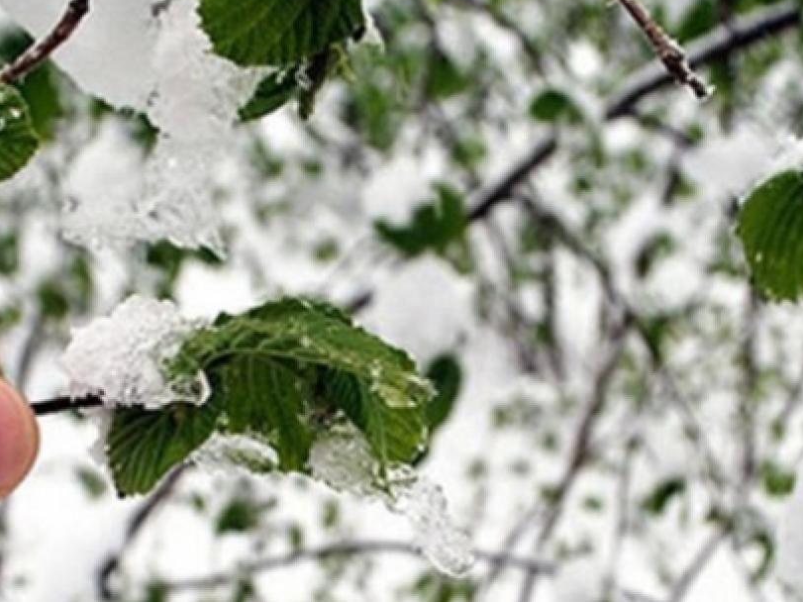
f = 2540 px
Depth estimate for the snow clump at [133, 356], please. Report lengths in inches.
13.6
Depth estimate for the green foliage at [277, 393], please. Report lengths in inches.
13.7
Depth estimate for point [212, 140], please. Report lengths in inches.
16.0
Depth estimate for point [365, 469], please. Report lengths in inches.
13.8
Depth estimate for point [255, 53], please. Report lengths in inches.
14.4
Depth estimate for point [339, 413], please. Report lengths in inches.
13.9
